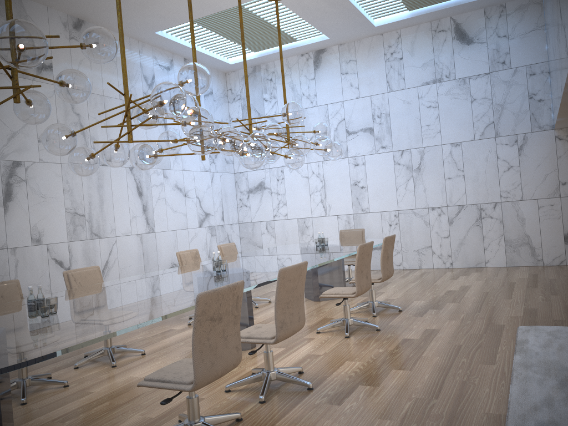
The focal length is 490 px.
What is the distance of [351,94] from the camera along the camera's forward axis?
35.3ft

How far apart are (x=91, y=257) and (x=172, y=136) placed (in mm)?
3587

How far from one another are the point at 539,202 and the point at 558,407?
6887 millimetres

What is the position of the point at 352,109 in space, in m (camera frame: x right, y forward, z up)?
(1.50, 10.76, 2.26)

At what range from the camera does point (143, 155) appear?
494 cm

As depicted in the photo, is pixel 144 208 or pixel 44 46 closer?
pixel 44 46

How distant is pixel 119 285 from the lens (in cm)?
483

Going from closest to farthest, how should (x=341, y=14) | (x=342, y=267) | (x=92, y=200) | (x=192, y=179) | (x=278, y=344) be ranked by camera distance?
(x=278, y=344) → (x=342, y=267) → (x=92, y=200) → (x=341, y=14) → (x=192, y=179)

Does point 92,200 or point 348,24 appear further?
point 348,24

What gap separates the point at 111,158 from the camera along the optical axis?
15.6ft

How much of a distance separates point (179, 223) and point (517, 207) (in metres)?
6.67

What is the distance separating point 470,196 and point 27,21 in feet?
28.3

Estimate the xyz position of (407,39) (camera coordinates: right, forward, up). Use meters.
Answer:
(2.55, 10.15, 3.58)

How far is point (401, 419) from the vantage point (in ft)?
10.5

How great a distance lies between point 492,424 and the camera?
3.02 meters

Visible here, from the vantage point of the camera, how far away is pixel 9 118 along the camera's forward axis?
709 centimetres

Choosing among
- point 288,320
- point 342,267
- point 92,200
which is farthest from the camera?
point 92,200

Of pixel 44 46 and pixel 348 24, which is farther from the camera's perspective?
pixel 348 24

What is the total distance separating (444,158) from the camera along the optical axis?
991 cm

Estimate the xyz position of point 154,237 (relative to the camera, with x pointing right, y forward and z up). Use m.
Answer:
(-2.51, 9.54, -0.48)

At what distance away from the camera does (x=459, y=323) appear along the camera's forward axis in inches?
218

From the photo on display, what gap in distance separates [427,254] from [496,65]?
154 inches

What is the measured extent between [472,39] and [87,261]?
8.21 meters
